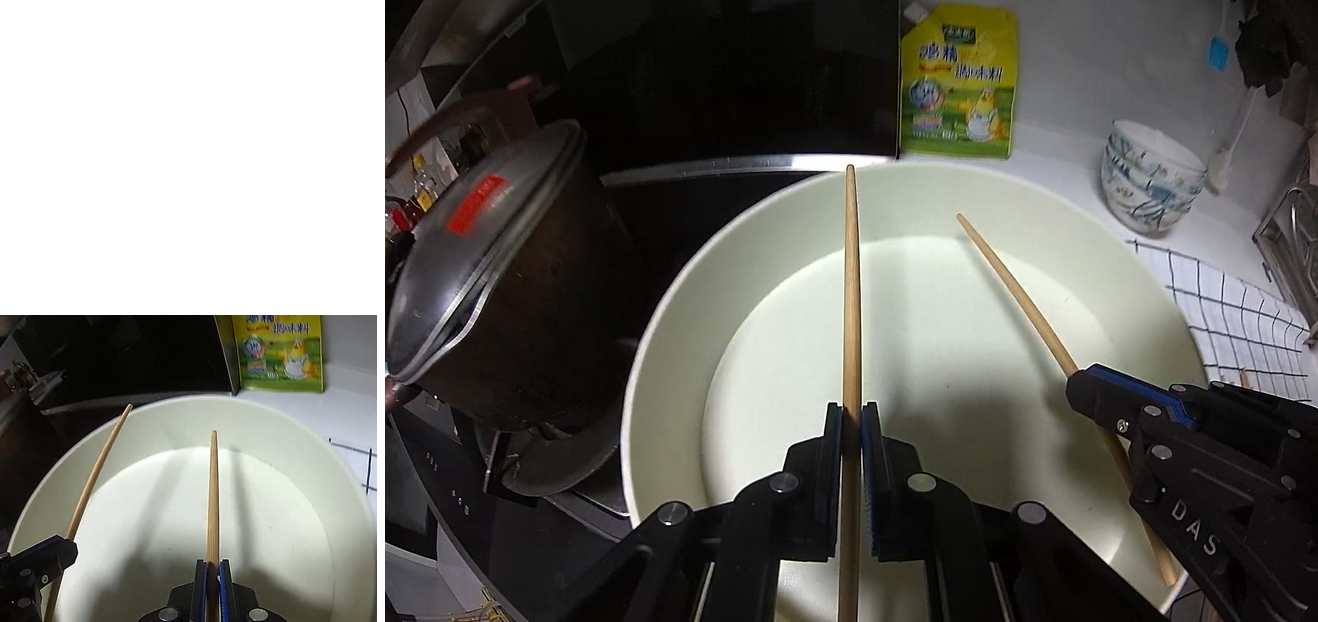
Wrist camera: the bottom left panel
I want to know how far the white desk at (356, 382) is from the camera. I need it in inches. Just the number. 10.7
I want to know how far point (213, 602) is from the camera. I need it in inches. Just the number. 3.9
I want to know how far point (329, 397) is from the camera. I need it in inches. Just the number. 11.4
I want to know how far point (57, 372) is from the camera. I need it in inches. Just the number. 19.2
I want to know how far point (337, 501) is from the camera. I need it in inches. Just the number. 5.1
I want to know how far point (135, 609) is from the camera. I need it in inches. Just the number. 6.1
